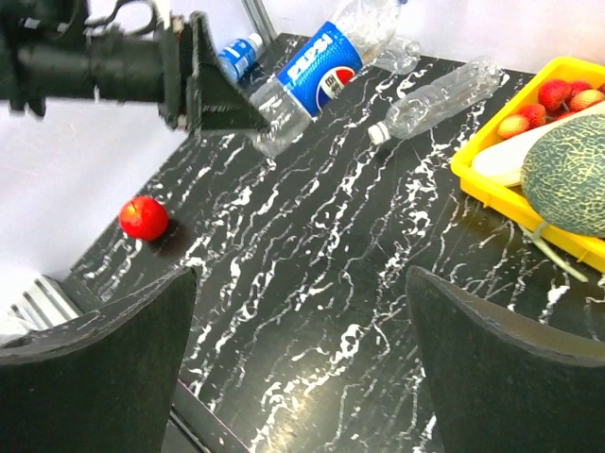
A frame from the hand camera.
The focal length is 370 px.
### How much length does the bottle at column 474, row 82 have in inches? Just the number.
9.4

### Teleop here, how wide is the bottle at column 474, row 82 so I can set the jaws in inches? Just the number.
2.3

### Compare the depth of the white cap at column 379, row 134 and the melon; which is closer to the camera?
melon

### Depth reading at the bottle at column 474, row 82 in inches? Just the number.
22.4

